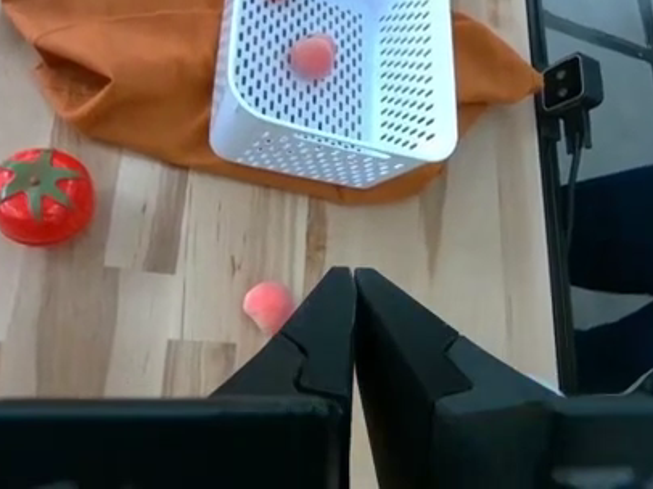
How far should I advance the hand so its fingertips are level with the tomato at (41, 184)?
A: 14.0 inches
B: 6.4 inches
Answer:
B
I'm aiming for the white basket at (398, 110): left or right from here?
A: left
B: right
Answer:
B
Which way is the tomato at (41, 184), left or right of the gripper jaws?
A: left
B: right
Answer:
A
By how much should the gripper move forward to bring its tips level with the white basket at (398, 110)?
A: 2.7 inches
B: 11.5 inches
C: 23.8 inches
D: 5.5 inches
Answer:
B
